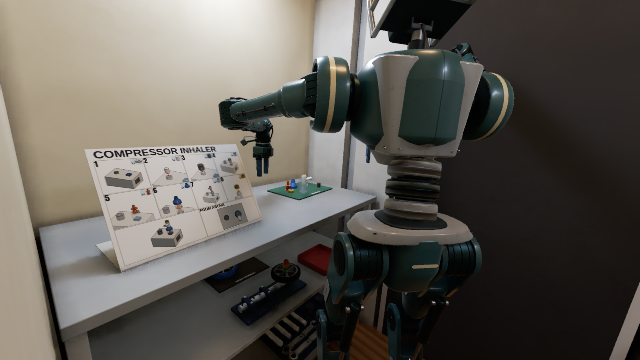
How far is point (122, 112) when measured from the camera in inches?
33.27

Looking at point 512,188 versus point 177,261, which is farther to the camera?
point 512,188

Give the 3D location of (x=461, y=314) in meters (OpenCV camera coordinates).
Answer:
(0.648, 0.616, 1.107)

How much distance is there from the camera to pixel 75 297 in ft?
1.540

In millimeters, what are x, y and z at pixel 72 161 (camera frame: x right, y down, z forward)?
(-790, -59, 771)

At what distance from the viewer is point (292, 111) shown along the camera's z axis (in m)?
0.608

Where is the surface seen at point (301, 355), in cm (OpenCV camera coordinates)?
(-8.6, 81.3, 112.0)

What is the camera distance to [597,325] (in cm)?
83.2

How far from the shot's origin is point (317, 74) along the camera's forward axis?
1.847ft

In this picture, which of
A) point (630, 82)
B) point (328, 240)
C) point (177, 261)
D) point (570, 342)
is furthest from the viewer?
point (328, 240)

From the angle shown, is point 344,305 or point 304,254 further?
point 304,254

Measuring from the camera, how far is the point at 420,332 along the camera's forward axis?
74.1 centimetres

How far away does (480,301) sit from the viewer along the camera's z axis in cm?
105.0

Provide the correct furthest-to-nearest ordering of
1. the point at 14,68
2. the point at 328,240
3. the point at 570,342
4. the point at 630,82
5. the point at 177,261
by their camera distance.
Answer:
1. the point at 328,240
2. the point at 570,342
3. the point at 630,82
4. the point at 14,68
5. the point at 177,261

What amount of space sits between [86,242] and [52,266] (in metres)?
0.118

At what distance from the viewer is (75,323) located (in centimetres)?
41.4

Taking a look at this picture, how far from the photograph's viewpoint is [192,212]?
0.708 meters

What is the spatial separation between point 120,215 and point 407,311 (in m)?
0.870

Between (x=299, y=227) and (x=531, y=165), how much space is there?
2.865 ft

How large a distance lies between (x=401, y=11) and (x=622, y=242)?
997 mm

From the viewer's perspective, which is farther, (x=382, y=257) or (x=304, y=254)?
(x=304, y=254)

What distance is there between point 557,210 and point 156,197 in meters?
1.299

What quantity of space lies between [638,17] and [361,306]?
1135mm
